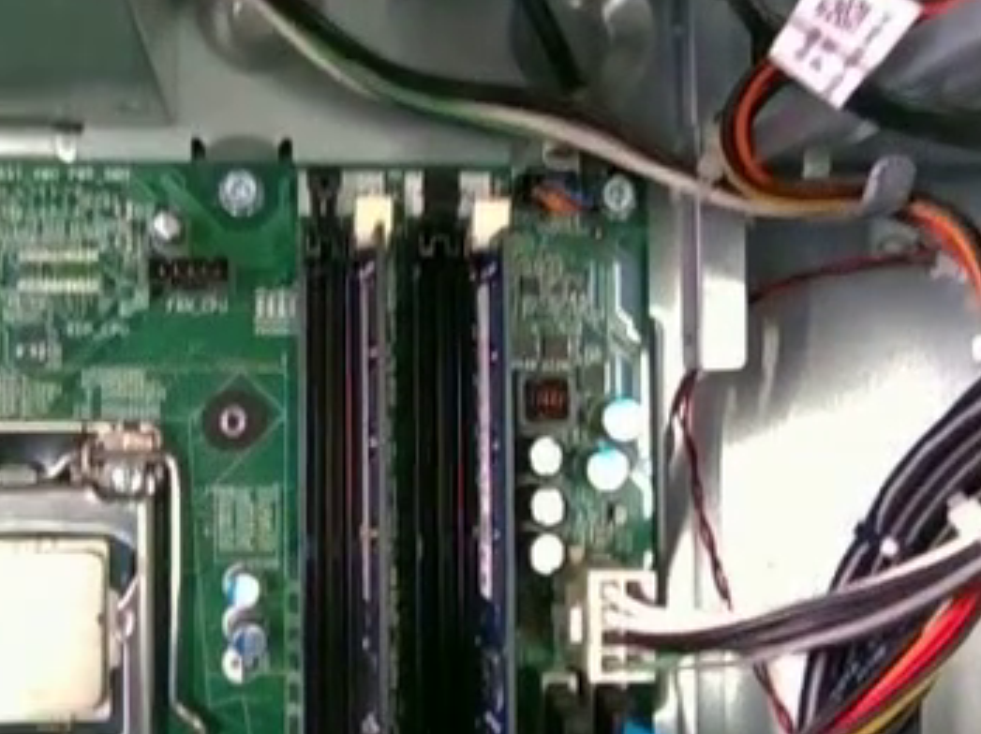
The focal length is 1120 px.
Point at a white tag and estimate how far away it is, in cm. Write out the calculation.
Pixel: (850, 21)
Edges: (799, 4), (883, 60)
Size in pixels = √((883 - 799)² + (60 - 4)²) = 101 px
Real size ≈ 1.3 cm
Distance from the camera = focal length · real size / size in pixels = 1120 · 1.3 / 101 = 14.4 cm
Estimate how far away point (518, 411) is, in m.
0.21
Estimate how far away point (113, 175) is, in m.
0.21
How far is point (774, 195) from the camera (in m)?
0.20
